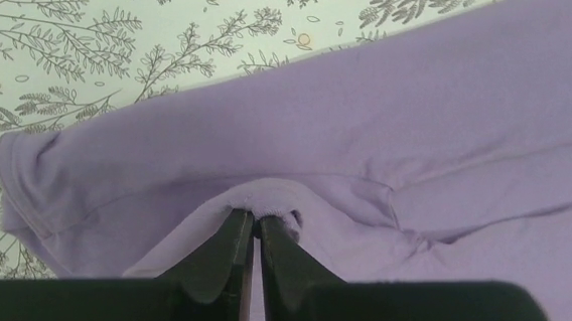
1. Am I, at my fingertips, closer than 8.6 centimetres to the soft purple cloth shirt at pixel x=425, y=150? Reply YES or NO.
NO
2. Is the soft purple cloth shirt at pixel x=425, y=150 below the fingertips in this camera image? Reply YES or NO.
NO
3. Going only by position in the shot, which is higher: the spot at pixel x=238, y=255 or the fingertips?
the fingertips
